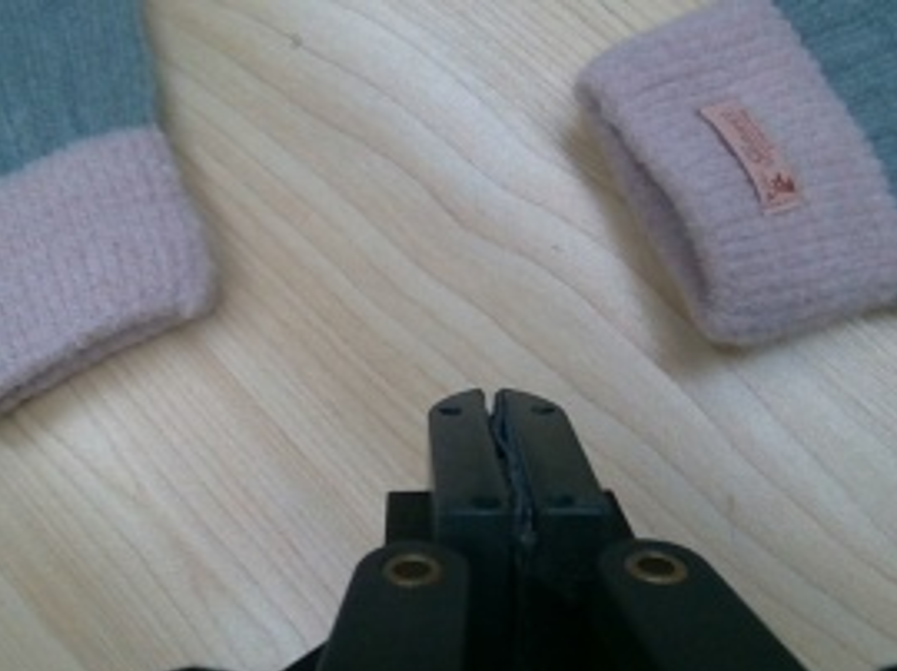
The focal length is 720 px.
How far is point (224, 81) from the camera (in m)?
0.195
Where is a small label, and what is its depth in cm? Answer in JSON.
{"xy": [755, 154], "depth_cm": 16.1}
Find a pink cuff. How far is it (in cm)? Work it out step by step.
Pixel: (782, 270)
Edge pixels: (645, 228), (856, 123)
Span in the image = sqrt((856 - 645)^2 + (228 - 123)^2) = 236 px
Physical span: about 5.4 cm
Distance from the camera = focal length * physical span / span in the image = 720 * 5.4 / 236 = 16.5 cm
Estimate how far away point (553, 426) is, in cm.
9.3
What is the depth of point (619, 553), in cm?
7.3
